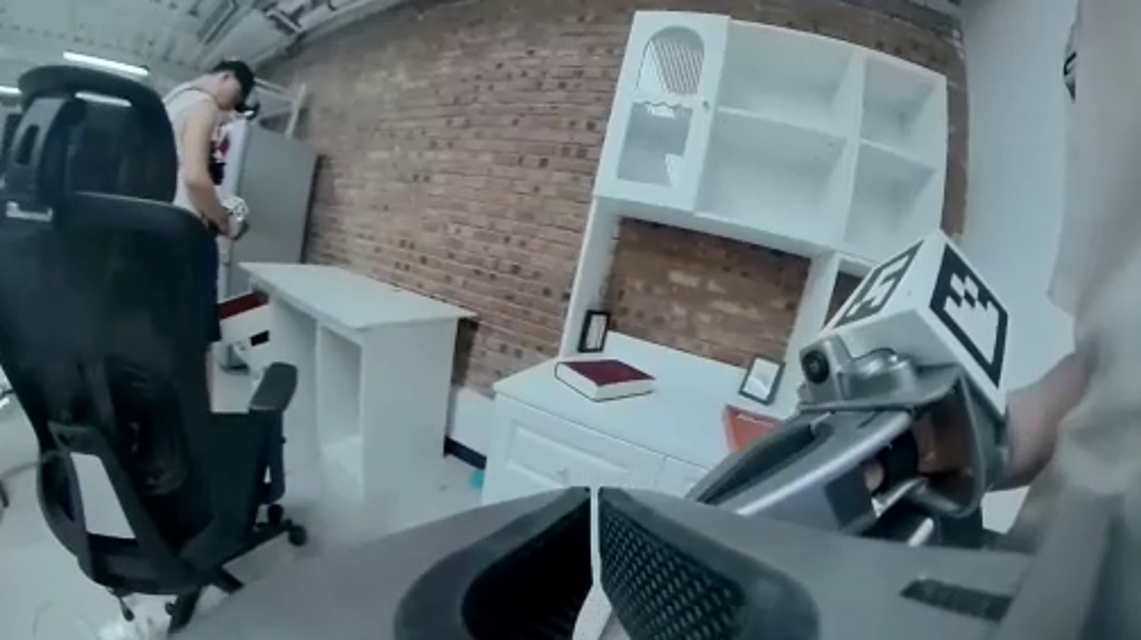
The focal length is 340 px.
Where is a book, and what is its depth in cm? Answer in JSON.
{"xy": [605, 381], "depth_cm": 80.6}
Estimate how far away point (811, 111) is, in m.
0.955
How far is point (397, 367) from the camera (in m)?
1.164
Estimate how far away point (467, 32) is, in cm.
146.9
